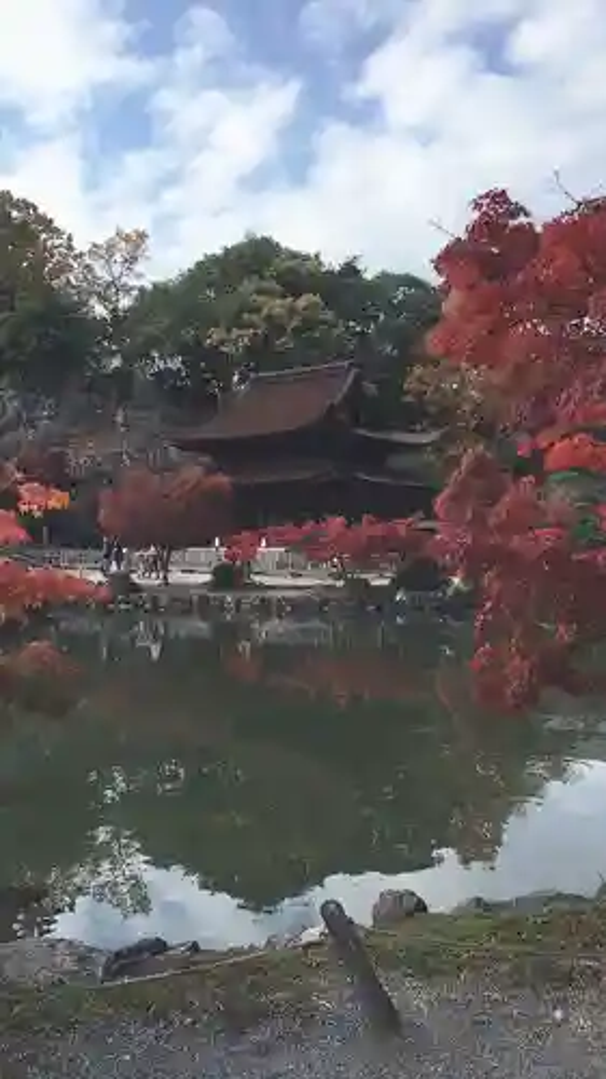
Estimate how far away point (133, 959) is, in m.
4.402
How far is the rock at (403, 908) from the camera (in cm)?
502.3
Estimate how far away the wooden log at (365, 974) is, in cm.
325.2
